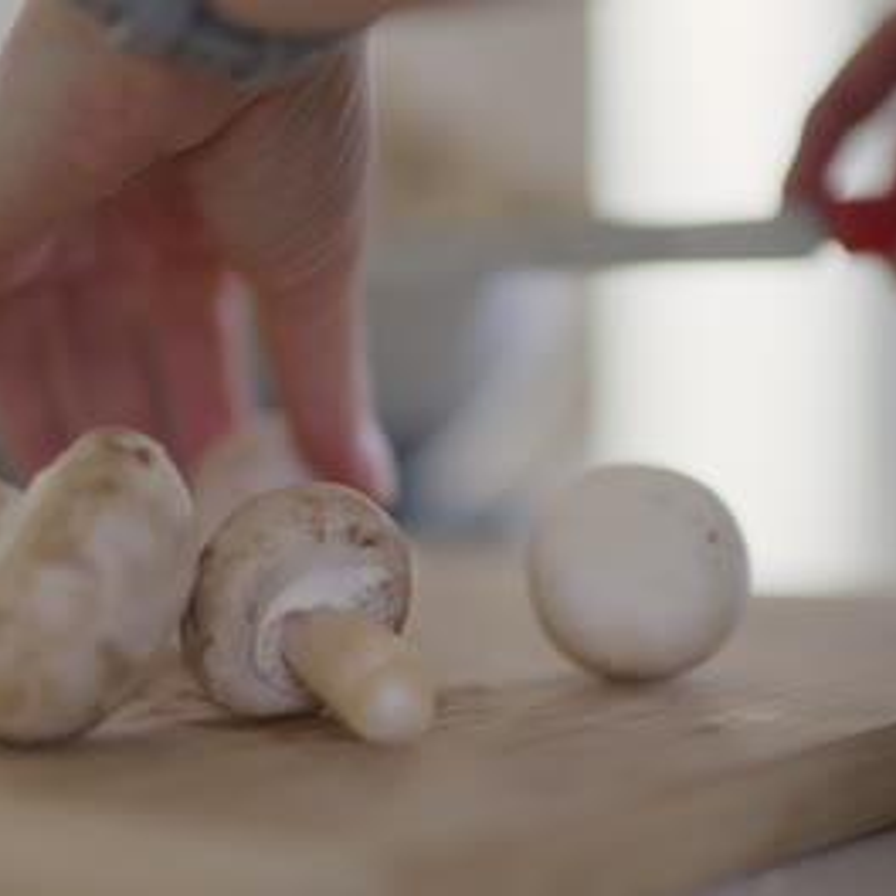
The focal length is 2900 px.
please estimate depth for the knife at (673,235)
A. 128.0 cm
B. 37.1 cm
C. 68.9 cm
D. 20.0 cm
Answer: C.
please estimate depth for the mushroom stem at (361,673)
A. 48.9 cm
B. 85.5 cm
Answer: A.
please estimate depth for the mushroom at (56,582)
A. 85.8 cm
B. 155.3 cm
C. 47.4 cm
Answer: C.
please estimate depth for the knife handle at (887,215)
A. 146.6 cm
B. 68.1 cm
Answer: B.
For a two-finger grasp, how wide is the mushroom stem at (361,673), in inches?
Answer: 0.6 in
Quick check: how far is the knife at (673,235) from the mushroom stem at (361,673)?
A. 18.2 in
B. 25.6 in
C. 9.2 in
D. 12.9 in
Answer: C.
